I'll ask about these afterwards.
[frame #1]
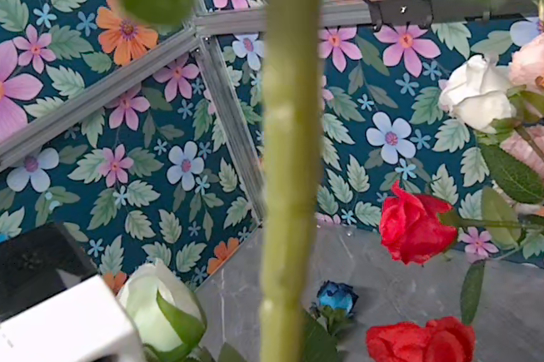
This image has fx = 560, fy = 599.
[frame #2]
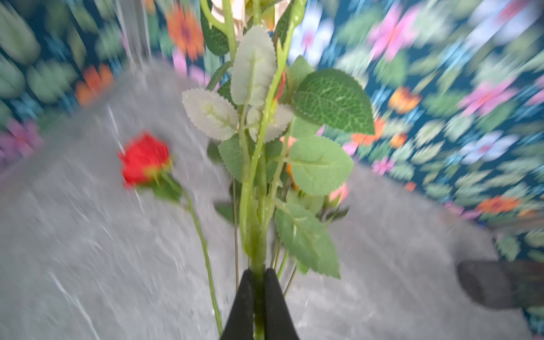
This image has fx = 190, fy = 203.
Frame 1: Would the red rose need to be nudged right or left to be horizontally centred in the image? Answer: left
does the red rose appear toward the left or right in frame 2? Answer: left
